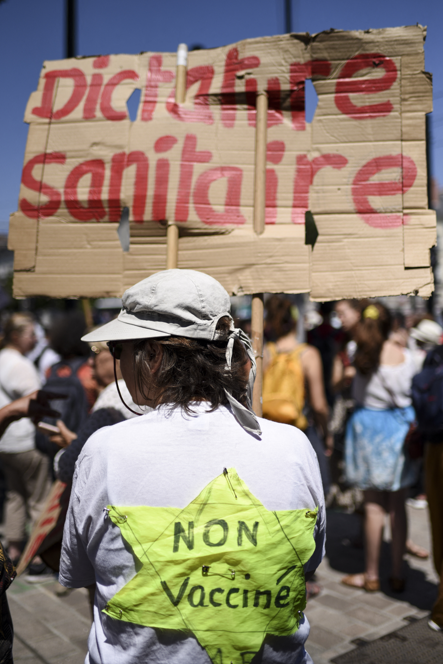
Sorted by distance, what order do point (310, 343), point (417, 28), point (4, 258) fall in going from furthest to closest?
point (4, 258), point (310, 343), point (417, 28)

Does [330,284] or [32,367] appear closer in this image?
[330,284]

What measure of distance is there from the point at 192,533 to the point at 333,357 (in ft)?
21.0

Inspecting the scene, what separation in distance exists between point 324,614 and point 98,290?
2704 mm

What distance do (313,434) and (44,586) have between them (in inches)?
90.2

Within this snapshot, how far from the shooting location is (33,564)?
14.0 feet

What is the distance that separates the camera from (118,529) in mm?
1266

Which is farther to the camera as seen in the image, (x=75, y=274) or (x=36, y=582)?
(x=36, y=582)

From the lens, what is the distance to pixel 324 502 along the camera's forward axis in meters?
1.48

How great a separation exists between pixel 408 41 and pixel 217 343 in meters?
1.50

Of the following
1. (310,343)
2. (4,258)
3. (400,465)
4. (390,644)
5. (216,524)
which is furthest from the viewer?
(4,258)

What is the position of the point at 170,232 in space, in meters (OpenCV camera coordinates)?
(-0.20, -0.40, 2.25)

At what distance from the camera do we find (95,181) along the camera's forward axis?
7.58 ft

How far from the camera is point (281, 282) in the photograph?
2.18 meters

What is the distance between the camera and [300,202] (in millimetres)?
2224

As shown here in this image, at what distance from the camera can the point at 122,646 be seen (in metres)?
1.28

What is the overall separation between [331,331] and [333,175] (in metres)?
5.49

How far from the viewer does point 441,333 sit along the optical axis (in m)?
5.87

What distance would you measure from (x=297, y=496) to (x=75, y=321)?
12.5 feet

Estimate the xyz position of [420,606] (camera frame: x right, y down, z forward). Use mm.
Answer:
(1332, 1841, 3733)

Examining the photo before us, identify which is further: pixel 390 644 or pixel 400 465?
pixel 400 465

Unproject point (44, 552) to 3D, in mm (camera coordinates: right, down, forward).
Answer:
(-716, 892, 2266)

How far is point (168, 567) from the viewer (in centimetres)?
123
